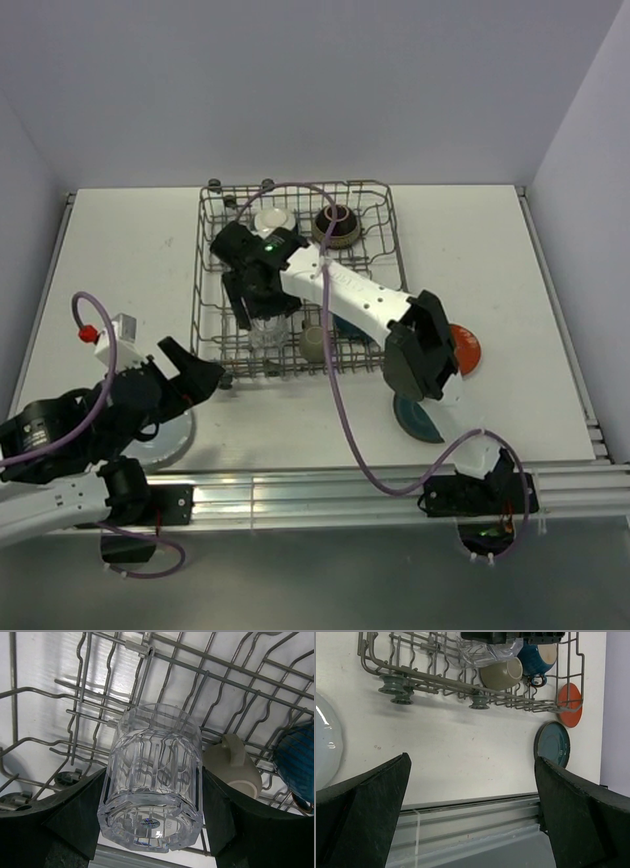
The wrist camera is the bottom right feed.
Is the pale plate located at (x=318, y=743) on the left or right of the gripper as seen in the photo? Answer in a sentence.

With the gripper as reference, the pale plate located at (x=318, y=743) sits to the left.

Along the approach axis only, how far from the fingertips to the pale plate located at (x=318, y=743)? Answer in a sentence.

The pale plate located at (x=318, y=743) lies ahead of the gripper tips, along the gripper axis, by 6.8 cm.

